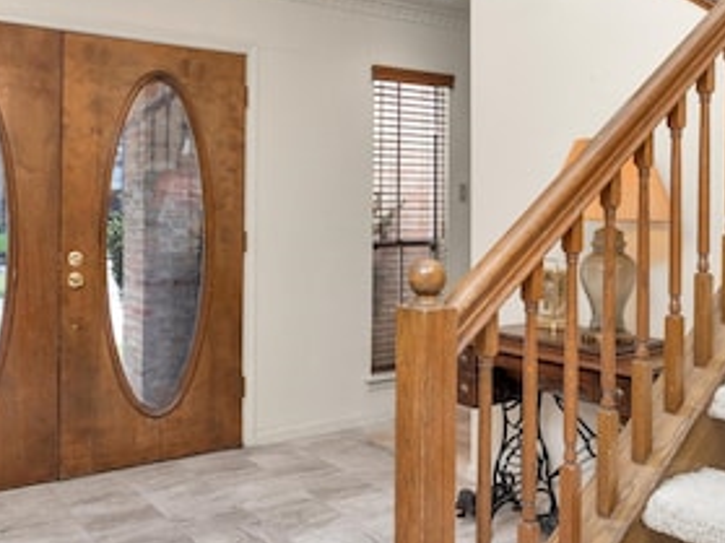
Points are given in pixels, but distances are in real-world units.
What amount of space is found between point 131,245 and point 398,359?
265cm

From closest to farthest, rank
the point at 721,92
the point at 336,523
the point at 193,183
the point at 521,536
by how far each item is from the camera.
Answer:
1. the point at 521,536
2. the point at 721,92
3. the point at 336,523
4. the point at 193,183

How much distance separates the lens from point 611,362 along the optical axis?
1622 mm

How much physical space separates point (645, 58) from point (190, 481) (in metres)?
2.58

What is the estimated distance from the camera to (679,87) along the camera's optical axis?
1.68 metres

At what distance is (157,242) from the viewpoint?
3.92m

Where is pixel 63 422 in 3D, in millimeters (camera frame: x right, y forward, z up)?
(-1317, 3681, -658)

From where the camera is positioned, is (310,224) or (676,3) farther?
(310,224)

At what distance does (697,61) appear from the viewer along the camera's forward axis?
67.0 inches

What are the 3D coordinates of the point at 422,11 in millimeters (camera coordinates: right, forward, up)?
(344, 4683, 1503)

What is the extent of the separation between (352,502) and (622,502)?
6.48 ft

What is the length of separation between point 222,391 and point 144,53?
1678 millimetres

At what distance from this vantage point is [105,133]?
370 centimetres

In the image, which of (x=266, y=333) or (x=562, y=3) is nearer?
(x=562, y=3)

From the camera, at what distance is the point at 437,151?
492 centimetres

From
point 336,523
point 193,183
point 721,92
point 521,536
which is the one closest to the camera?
point 521,536

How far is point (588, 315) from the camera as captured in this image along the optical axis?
3.05 m

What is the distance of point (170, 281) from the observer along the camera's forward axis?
3978mm

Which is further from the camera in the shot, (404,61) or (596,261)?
(404,61)

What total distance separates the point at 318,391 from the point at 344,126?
4.73ft

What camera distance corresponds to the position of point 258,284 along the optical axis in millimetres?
4221

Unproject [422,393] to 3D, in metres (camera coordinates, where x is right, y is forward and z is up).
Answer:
(0.10, 1.42, -0.21)

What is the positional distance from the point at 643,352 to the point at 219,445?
286 cm
